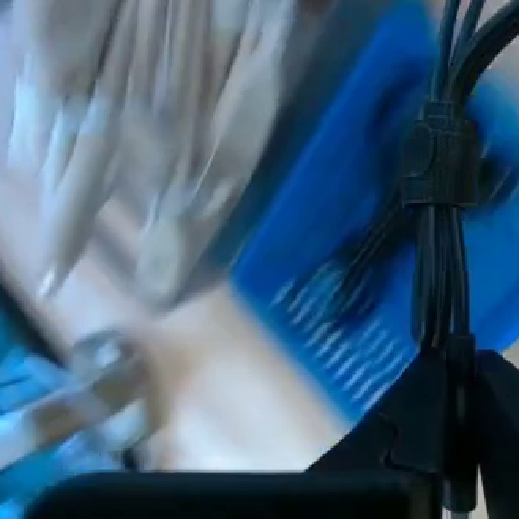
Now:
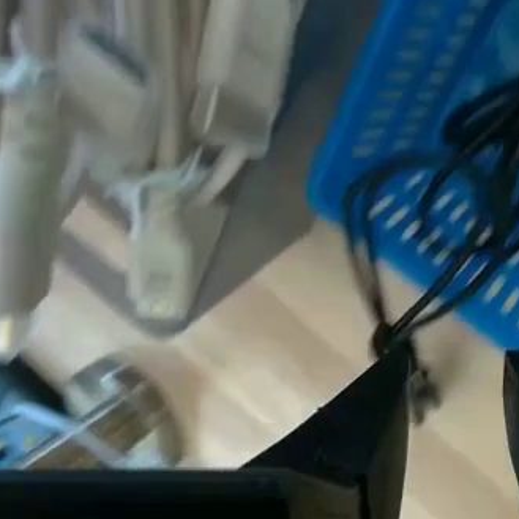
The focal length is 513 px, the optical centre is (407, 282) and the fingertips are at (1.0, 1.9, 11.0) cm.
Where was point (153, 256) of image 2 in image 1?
[159, 245]
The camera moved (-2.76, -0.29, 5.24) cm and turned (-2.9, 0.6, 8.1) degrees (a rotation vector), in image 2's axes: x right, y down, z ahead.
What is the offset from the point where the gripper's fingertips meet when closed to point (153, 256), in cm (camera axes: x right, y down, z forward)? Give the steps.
In image 1: (159, 245)
Lens distortion: small
Corrected for the turn = (159, 245) rotated by (2.9, -0.6, -8.1) degrees = (147, 255)
Shift in x = 147 − 153 = -6 px, too small to triangulate
Estimated depth ≈ 15.8 cm
Right of the camera = (x − centre x) × depth ÷ focal length = (153 − 407) × 15.8 ÷ 513 = -7.8 cm
Down from the camera = (y − centre y) × depth ÷ focal length = (256 − 282) × 15.8 ÷ 513 = -0.8 cm
Offset = (right, down, depth) − fingertips = (-7.8, -0.8, 15.8) − (1.0, 1.9, 11.0) = (-8.8, -2.7, 4.8) cm
Between the fingers? no
